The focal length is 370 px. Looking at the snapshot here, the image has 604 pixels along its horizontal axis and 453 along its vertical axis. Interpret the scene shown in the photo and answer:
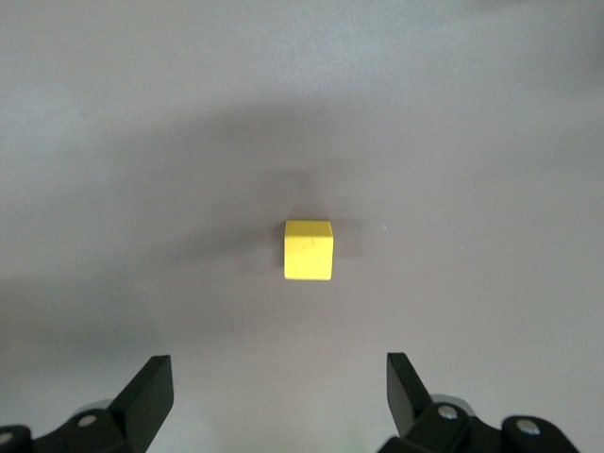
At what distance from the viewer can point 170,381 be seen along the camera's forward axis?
149 mm

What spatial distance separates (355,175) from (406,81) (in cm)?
10.6

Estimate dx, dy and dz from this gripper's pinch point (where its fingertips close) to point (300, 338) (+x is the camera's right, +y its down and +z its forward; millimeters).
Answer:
(6, 86, 318)

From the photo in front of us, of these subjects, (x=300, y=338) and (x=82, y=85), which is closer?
(x=82, y=85)

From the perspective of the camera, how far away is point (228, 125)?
1.244 feet

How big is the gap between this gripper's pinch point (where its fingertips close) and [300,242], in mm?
220

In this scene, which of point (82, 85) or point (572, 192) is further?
point (572, 192)

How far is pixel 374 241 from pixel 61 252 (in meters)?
0.373

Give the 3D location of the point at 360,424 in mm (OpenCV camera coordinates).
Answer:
(83, 294, 543)

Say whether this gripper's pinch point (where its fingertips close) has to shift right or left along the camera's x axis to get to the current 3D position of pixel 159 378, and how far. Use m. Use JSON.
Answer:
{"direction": "left", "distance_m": 0.044}

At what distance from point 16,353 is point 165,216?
11.95 inches

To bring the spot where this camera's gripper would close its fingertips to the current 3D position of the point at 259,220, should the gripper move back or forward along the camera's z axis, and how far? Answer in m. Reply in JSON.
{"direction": "forward", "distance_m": 0.256}

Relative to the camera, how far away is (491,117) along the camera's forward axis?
377 mm

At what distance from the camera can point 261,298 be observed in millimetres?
459

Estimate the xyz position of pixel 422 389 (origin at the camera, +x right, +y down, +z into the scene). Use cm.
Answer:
(3.9, 5.3, 12.0)

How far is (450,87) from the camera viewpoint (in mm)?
366

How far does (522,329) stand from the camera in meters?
0.479

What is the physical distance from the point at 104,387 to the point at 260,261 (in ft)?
1.002

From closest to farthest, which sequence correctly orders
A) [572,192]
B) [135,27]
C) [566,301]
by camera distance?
[135,27] < [572,192] < [566,301]

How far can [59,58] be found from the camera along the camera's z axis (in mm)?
354

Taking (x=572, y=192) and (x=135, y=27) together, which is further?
(x=572, y=192)

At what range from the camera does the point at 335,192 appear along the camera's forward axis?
0.408 meters

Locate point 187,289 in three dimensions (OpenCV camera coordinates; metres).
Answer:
(-0.146, 0.076, 0.453)

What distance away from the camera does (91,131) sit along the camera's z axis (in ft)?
1.249

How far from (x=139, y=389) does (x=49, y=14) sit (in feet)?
1.255

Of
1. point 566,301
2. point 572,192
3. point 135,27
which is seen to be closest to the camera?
point 135,27

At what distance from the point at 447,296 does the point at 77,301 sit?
1.537ft
